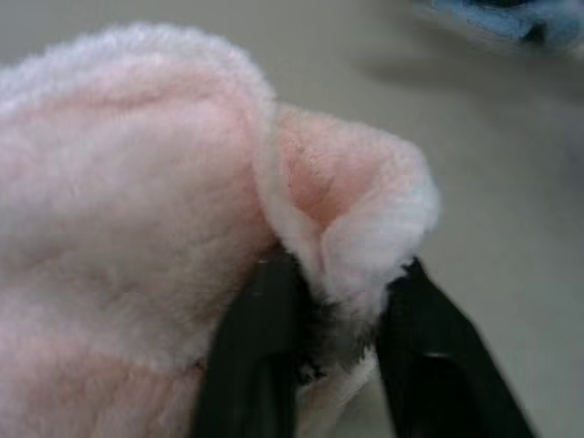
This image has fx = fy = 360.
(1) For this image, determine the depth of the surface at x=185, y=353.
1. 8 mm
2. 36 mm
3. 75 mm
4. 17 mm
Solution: 3. 75 mm
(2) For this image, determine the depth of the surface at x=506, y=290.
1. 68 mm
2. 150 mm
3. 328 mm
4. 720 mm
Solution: 2. 150 mm
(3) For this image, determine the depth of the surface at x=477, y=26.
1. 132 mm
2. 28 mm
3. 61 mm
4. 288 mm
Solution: 4. 288 mm
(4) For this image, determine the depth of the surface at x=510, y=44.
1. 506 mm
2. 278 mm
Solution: 2. 278 mm
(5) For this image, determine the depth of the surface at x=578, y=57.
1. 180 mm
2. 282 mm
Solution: 2. 282 mm
